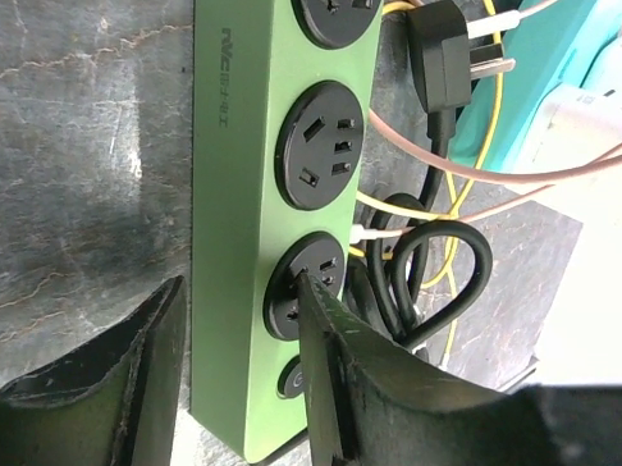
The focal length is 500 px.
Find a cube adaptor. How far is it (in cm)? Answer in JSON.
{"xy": [437, 26], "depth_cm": 17.7}
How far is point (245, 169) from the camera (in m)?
0.132
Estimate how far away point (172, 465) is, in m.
0.189
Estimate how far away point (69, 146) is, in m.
0.120
